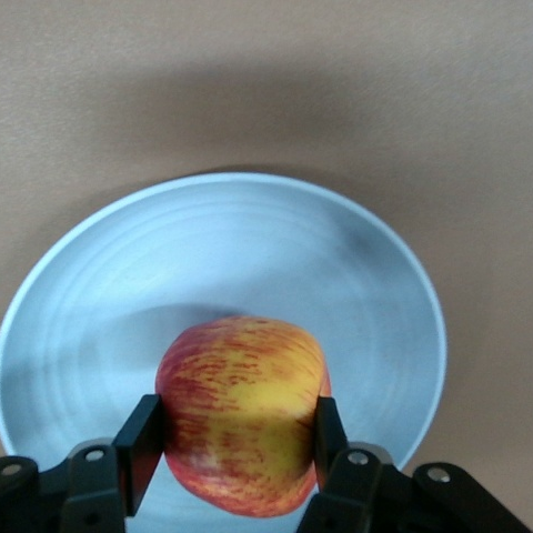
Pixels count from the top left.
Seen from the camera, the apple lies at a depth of 131mm.
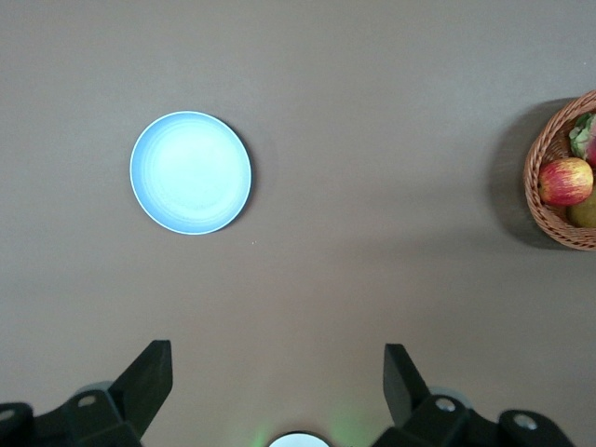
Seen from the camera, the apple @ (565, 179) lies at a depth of 518mm.
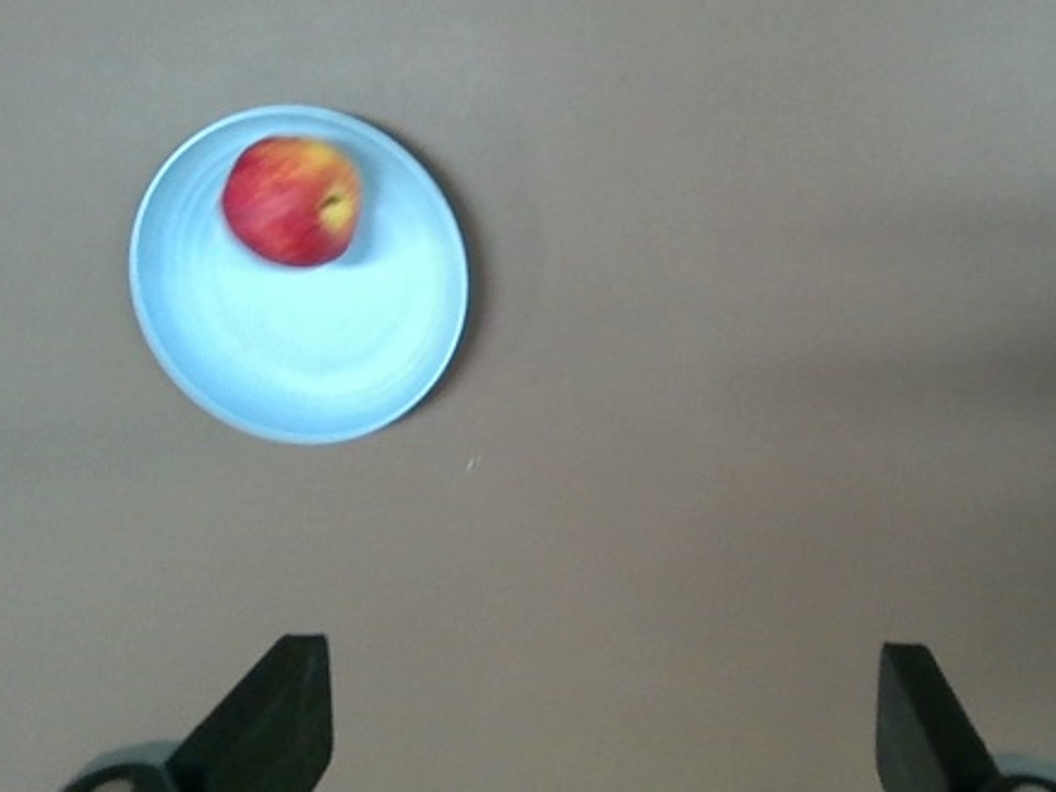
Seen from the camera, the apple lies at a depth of 500mm.
